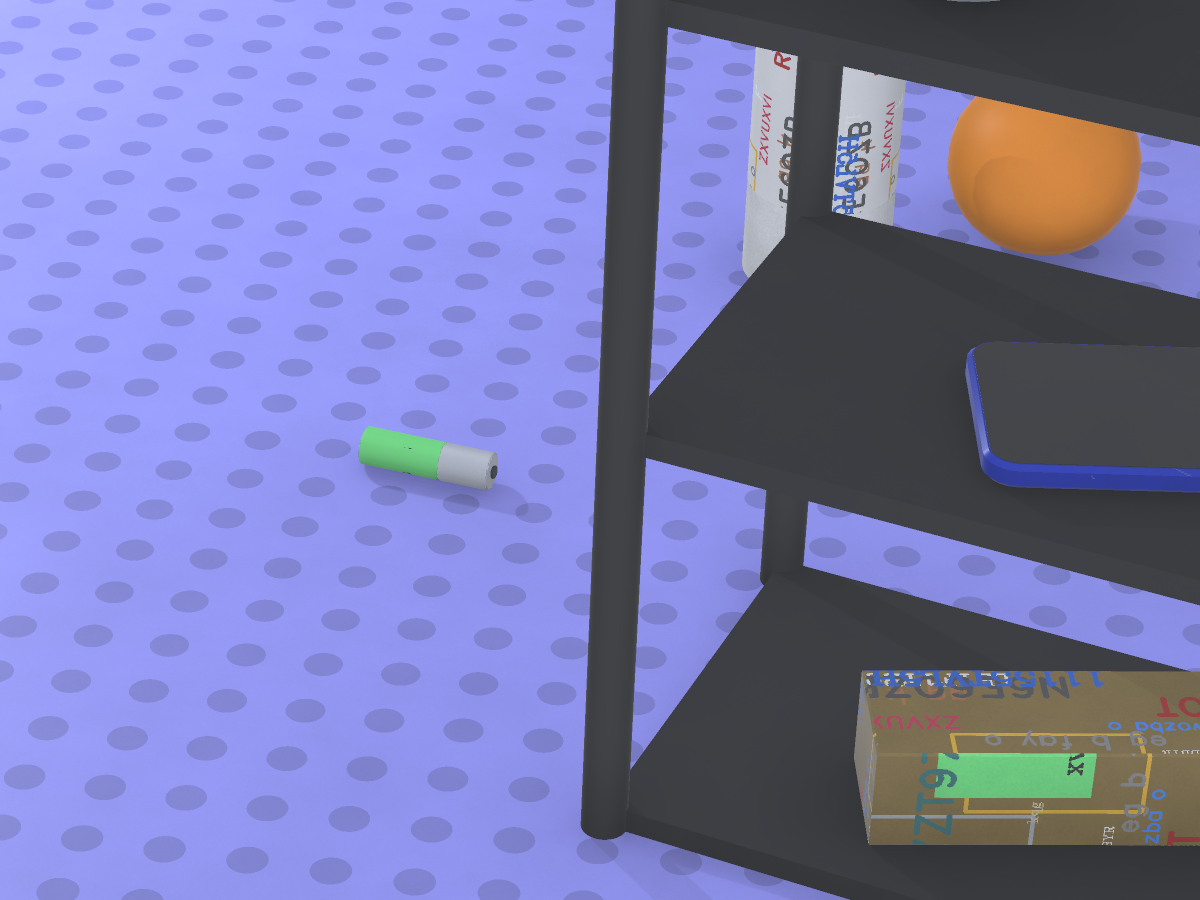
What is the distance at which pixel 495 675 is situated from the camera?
1227 mm

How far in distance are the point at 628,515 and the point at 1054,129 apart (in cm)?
42.2

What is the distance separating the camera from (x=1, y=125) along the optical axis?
61.14 inches

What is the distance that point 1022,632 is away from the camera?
1.245 m

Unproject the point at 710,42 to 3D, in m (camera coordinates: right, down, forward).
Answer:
(0.050, -0.186, 1.647)

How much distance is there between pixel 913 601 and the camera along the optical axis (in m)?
1.259

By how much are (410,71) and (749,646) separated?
0.466m

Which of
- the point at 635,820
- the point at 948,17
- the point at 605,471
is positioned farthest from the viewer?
the point at 635,820

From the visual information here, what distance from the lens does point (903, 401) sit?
43.23 inches

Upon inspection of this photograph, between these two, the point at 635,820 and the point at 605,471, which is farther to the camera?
the point at 635,820

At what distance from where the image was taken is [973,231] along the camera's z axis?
1.504 meters

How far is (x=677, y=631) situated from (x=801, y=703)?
0.215 feet

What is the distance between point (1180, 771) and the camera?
1.131 meters

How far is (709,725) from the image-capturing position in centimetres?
119.3

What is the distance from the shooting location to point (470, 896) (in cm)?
112.7

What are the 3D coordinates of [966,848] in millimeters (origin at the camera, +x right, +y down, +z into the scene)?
(116, 126, 1143)

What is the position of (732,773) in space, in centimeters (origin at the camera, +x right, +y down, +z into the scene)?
(4.3, 10.5, 117.2)

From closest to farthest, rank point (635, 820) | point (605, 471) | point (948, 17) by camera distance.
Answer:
point (948, 17), point (605, 471), point (635, 820)

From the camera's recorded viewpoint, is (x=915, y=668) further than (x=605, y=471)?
Yes

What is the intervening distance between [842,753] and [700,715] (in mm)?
50

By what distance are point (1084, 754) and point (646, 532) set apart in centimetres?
23.2

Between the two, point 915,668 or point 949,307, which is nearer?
point 949,307

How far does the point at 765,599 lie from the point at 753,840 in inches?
5.30
